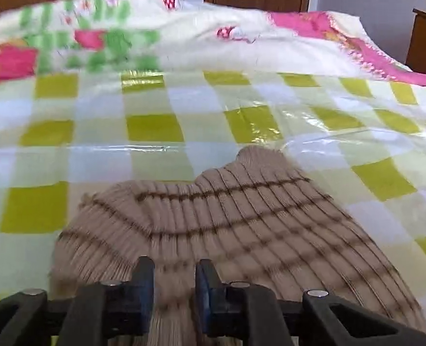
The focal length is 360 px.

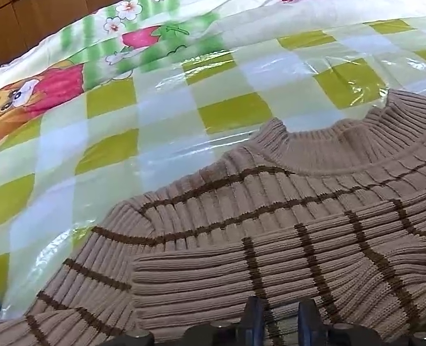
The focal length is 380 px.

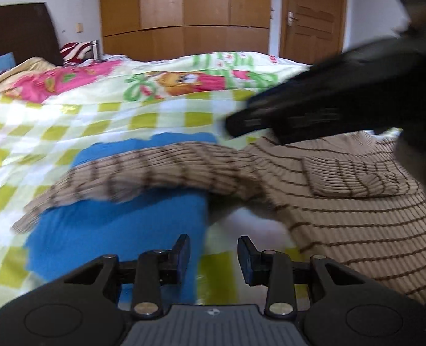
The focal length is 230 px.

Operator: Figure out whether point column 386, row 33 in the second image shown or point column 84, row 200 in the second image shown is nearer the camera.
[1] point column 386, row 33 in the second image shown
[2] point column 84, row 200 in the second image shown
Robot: [2]
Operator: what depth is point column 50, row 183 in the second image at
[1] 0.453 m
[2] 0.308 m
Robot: [2]
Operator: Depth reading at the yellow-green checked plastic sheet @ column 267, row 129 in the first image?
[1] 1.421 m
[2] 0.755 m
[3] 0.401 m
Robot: [3]
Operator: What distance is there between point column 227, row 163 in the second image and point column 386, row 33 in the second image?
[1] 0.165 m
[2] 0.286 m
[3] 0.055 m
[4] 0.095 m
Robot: [2]
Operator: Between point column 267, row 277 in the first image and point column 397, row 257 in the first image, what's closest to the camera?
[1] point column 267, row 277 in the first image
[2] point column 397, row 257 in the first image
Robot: [1]
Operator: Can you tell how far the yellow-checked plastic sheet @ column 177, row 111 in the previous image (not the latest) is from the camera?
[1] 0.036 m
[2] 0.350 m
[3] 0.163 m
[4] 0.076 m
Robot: [2]
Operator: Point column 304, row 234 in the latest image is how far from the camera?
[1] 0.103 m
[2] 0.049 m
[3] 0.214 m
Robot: [3]
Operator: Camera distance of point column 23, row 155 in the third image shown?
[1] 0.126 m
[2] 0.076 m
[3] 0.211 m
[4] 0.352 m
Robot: [4]
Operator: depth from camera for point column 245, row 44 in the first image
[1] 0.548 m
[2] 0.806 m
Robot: [1]
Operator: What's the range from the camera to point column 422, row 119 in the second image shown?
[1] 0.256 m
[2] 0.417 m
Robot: [1]
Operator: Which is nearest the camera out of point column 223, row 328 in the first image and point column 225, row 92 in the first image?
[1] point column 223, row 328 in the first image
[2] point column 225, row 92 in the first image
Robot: [1]
